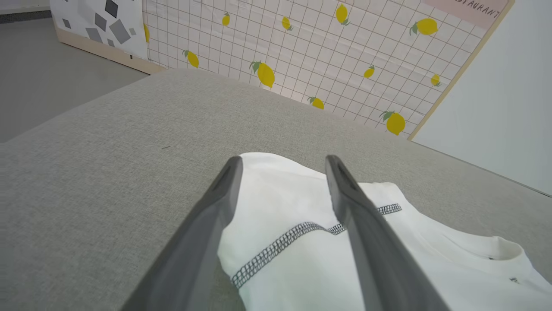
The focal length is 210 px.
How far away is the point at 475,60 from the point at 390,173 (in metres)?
0.90

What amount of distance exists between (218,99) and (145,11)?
848 mm

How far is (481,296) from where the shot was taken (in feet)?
0.55

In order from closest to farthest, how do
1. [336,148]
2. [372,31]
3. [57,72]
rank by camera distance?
[336,148], [372,31], [57,72]

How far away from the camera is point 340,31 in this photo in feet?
2.46

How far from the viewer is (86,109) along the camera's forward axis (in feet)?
0.85

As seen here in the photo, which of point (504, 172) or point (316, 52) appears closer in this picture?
point (316, 52)

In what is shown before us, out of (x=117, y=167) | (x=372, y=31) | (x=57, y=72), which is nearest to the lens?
(x=117, y=167)

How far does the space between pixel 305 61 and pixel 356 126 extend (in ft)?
1.77

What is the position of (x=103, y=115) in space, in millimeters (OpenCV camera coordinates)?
(-211, -40, 253)

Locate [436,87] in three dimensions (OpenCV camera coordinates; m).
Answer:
(0.606, -0.225, 0.776)

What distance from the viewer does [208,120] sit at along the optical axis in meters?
0.28

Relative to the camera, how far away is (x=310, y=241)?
0.556 ft

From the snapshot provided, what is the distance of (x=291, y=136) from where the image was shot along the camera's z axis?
29.2 cm

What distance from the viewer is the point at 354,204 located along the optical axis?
7.8cm

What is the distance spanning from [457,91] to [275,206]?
3.560ft

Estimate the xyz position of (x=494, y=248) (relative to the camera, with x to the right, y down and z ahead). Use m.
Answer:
(0.240, 0.110, 0.217)

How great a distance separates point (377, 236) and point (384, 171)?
0.25 m

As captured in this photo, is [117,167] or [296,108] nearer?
[117,167]

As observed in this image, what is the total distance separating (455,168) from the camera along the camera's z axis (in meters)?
0.36

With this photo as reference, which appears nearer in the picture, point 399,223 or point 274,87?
point 399,223

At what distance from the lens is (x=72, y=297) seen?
12.0cm
